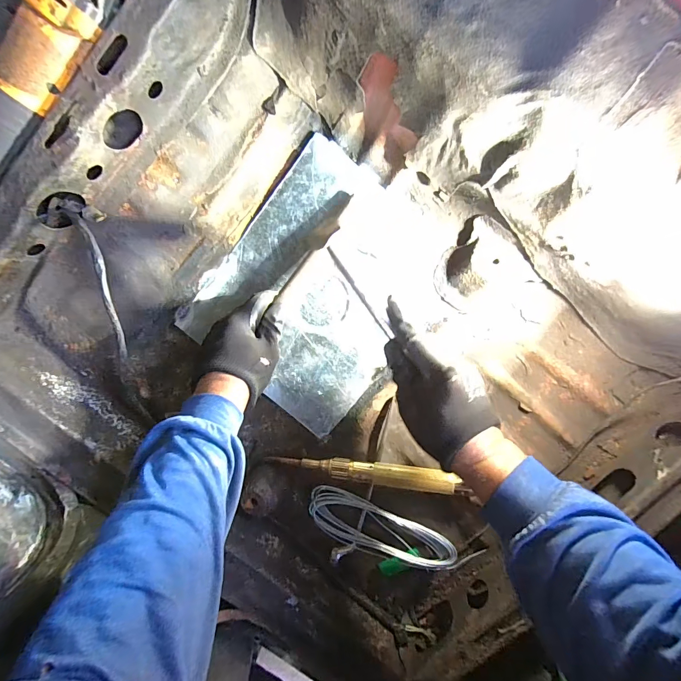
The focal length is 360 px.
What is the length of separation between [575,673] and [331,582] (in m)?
0.314

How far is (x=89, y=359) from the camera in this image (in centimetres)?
47.4

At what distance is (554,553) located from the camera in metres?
0.268

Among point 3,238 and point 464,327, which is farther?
point 464,327

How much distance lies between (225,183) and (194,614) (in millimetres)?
450

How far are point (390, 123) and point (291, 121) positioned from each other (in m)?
0.126

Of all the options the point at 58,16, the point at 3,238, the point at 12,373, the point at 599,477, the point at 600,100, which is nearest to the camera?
the point at 600,100

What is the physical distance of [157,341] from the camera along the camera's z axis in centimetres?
49.2

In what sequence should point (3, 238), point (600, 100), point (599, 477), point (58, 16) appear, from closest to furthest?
point (600, 100), point (58, 16), point (3, 238), point (599, 477)

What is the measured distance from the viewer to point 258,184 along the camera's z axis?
47.0cm

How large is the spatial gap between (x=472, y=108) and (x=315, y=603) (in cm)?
58.1

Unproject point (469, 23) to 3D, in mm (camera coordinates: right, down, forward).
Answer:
(101, -249, 281)

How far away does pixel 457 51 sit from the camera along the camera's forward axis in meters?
0.291

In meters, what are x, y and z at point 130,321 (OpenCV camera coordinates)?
(-0.279, -0.025, 0.476)

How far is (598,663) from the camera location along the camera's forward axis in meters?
0.243

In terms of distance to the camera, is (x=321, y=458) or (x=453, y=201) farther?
(x=321, y=458)

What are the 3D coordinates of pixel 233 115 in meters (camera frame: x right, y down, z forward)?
(-0.129, -0.270, 0.430)

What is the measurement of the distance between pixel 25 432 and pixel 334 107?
0.512m

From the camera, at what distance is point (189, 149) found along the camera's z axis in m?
0.431

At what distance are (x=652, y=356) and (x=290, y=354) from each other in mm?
441

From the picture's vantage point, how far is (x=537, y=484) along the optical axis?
0.297 meters

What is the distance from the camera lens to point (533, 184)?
343 mm

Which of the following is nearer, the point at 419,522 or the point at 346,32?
the point at 346,32
